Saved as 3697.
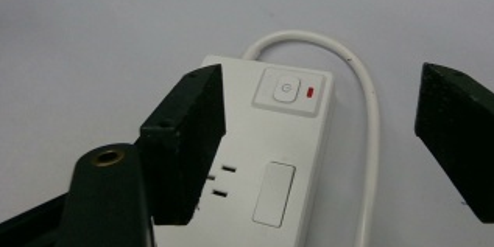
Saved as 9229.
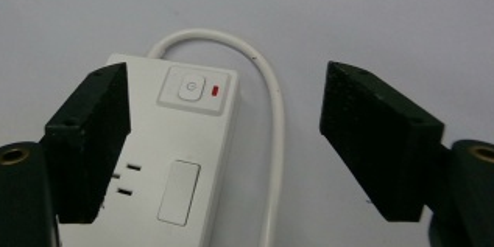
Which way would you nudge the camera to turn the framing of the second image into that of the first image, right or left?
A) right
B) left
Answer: B
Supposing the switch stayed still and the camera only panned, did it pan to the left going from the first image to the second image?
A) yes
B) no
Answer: B
